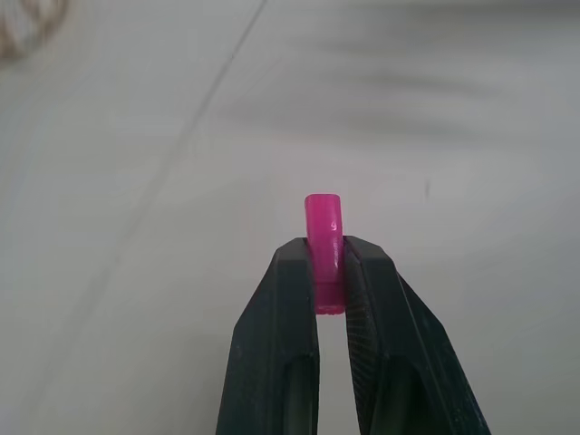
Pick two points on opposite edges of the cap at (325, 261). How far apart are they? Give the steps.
Actual span: about 3.1 cm
Edge pixels: (322, 194), (329, 314)
Apparent span = sqrt((329 - 322)^2 + (314 - 194)^2) = 120 px
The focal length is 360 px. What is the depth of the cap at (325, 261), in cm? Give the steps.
Distance from the camera = focal length * actual span / apparent span = 360 * 3.1 / 120 = 9.3 cm
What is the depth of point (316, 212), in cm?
9.4
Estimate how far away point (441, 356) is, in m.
0.061
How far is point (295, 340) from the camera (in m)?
0.060
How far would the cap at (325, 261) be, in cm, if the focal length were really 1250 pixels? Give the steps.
Distance from the camera = focal length * actual span / apparent span = 1250 * 3.1 / 120 = 32.3 cm
